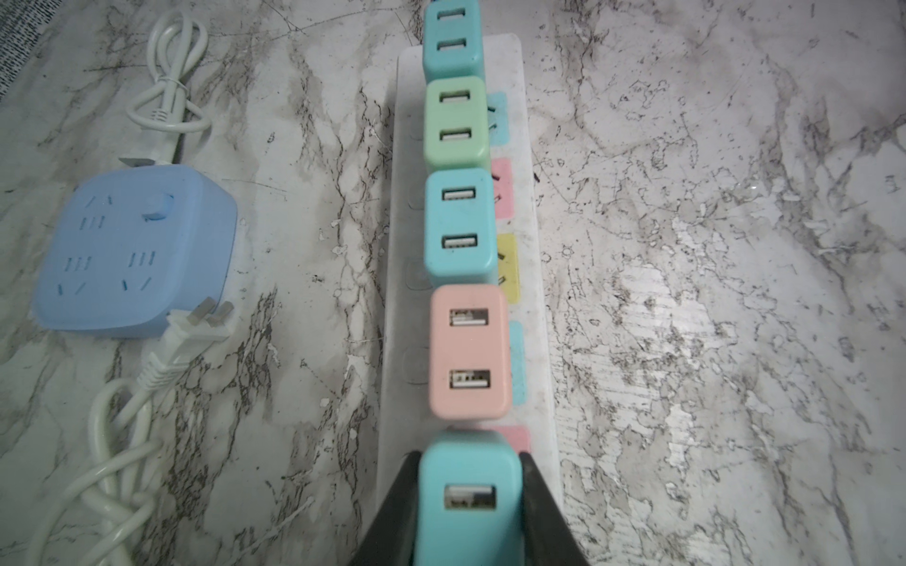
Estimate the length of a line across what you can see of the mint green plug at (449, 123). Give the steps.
Physical size ≈ 2.5 cm
Opposite edges: (424, 124), (488, 123)
Size in pixels = √((488 - 424)² + (124 - 123)²) = 64 px
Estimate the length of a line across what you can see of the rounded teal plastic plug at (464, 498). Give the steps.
Physical size ≈ 2.4 cm
Opposite edges: (418, 498), (521, 498)
Size in pixels = 521 - 418 = 103 px
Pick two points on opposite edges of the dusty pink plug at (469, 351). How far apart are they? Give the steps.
Physical size ≈ 2.4 cm
Opposite edges: (430, 352), (510, 351)
Size in pixels = √((510 - 430)² + (352 - 351)²) = 80 px
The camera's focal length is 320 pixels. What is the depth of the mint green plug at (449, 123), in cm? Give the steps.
Distance = focal length · physical size / size in pixels = 320 · 2.5 / 64 = 12.5 cm
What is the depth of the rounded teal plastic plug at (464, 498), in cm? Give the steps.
Distance = focal length · physical size / size in pixels = 320 · 2.4 / 103 = 7.5 cm
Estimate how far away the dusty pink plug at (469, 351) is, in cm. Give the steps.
Distance = focal length · physical size / size in pixels = 320 · 2.4 / 80 = 9.6 cm
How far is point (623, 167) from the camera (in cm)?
19.0
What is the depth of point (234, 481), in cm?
16.2
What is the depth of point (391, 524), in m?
0.07
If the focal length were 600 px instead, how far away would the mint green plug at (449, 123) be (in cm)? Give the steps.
Distance = focal length · physical size / size in pixels = 600 · 2.5 / 64 = 23.4 cm
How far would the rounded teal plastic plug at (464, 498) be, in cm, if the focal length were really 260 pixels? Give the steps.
Distance = focal length · physical size / size in pixels = 260 · 2.4 / 103 = 6.1 cm
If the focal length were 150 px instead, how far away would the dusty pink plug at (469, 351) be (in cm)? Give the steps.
Distance = focal length · physical size / size in pixels = 150 · 2.4 / 80 = 4.5 cm
